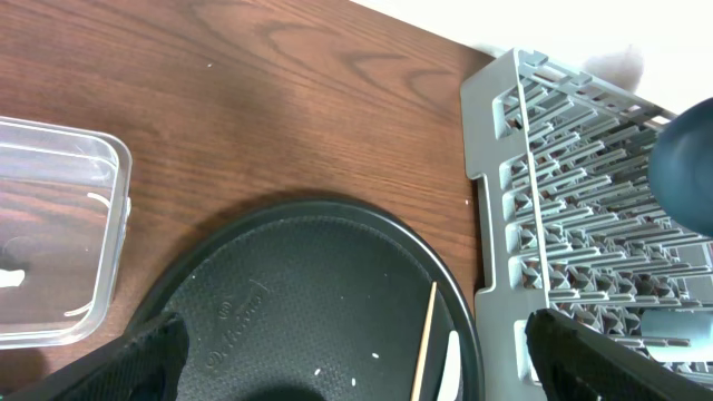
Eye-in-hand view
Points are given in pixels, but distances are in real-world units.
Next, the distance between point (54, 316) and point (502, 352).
Approximately 42.3 cm.
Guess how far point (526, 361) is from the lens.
Around 38.3 cm.
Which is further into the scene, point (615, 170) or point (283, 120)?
Point (615, 170), by depth.
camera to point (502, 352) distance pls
It's 40.2 cm away.
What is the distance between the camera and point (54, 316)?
About 27.6 cm.
